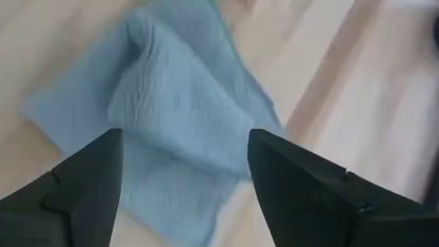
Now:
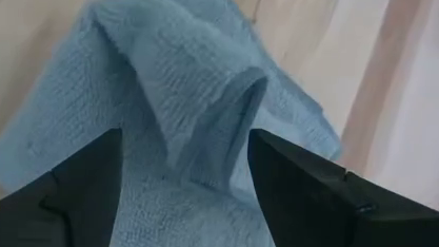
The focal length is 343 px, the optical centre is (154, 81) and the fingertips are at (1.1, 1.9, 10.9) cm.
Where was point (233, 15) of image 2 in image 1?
[219, 23]
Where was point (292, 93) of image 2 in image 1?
[252, 89]
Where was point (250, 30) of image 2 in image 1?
[229, 36]
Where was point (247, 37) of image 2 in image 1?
[227, 41]
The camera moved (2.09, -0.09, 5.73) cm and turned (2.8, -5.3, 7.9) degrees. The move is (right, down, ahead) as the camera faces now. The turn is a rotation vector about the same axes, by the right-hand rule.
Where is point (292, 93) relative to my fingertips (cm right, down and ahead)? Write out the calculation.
Match in image 1: (252, 89)
Lens distortion: small
Corrected for the turn = (252, 89) rotated by (-2.8, 5.3, -7.9) degrees = (289, 90)
Disparity in x = 289 - 292 = -3 px, too small to triangulate
Depth by eye: about 21.0 cm
Right of the camera = (x - centre x) * depth / focal length = (292 - 154) * 21.0 / 343 = 8.4 cm
Down from the camera = (y - centre y) * depth / focal length = (93 - 81) * 21.0 / 343 = 0.7 cm
Offset = (right, down, depth) - fingertips = (8.4, 0.7, 21.0) - (1.1, 1.9, 10.9) = (7.3, -1.2, 10.1) cm
Between the fingers? no
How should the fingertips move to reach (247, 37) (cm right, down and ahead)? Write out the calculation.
Match in image 1: (227, 41)
Lens distortion: small
Corrected for the turn = (227, 41) rotated by (-2.8, 5.3, -7.9) degrees = (255, 45)
Disparity in x = 255 - 247 = 8 px, too small to triangulate
Depth by eye: about 18.4 cm
Right of the camera = (x - centre x) * depth / focal length = (247 - 154) * 18.4 / 343 = 5.0 cm
Down from the camera = (y - centre y) * depth / focal length = (37 - 81) * 18.4 / 343 = -2.4 cm
Offset = (right, down, depth) - fingertips = (5.0, -2.4, 18.4) - (1.1, 1.9, 10.9) = (3.9, -4.3, 7.5) cm
Between the fingers? no
